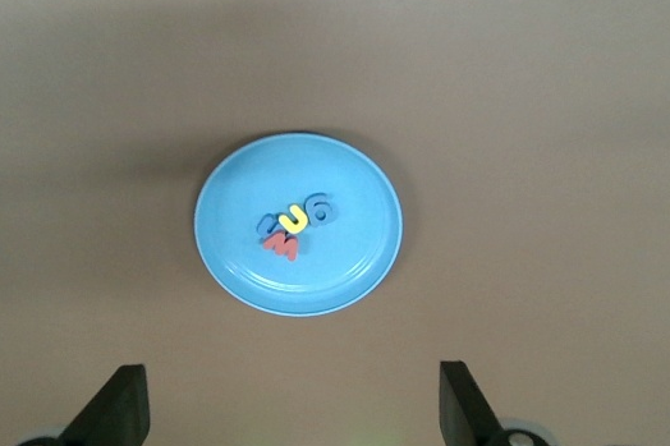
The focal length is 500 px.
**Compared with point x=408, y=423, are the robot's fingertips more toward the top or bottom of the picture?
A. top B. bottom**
A. top

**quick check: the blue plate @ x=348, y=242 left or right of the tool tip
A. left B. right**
B. right

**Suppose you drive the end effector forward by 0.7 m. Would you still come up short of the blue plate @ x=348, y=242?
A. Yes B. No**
B. No

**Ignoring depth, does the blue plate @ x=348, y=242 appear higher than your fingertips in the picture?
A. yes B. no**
A. yes

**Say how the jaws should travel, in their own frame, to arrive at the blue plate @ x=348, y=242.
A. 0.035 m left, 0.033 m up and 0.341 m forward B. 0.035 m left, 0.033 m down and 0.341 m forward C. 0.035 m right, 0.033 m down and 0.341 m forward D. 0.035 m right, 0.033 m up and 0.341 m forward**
C. 0.035 m right, 0.033 m down and 0.341 m forward

